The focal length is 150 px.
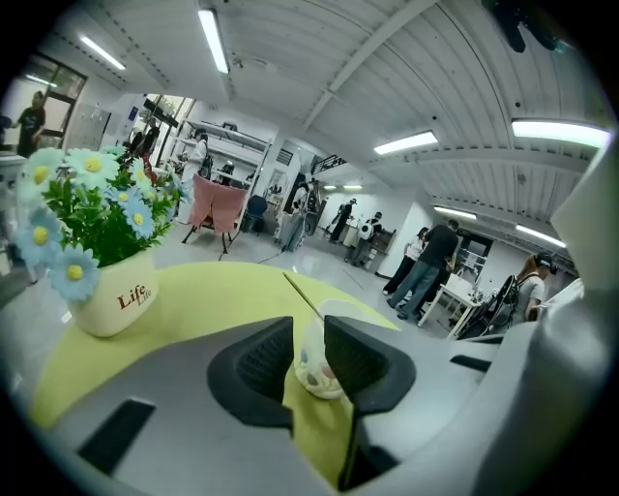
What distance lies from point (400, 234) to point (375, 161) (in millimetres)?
2179

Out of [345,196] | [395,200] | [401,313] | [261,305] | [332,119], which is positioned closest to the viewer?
[261,305]

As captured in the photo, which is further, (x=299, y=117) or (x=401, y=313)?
(x=299, y=117)

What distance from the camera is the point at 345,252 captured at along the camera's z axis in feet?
14.767

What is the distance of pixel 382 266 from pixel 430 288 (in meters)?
1.829

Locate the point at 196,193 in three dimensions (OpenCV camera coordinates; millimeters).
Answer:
(-1277, -610, 1381)

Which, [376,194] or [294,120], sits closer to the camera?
[294,120]

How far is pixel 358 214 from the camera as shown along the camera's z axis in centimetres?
515.1

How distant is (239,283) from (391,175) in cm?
495.8

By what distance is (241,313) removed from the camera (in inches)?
8.17

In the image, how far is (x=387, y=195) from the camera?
432.2cm

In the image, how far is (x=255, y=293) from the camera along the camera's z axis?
0.898 ft

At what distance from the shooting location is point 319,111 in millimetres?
2430

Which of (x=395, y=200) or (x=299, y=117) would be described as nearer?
(x=299, y=117)

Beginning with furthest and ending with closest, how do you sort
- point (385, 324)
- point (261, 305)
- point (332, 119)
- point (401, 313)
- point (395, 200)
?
point (395, 200), point (332, 119), point (401, 313), point (385, 324), point (261, 305)

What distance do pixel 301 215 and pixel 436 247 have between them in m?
2.351

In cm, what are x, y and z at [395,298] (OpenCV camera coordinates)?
(149.3, 90.4, 224.6)

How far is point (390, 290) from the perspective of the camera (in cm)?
274.7

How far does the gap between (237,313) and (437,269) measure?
8.770 ft

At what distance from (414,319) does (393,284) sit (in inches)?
31.60

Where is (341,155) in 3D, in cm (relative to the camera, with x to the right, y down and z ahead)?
(90.6, -249.9, 358.9)

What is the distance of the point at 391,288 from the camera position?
2735 mm

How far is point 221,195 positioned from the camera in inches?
57.75
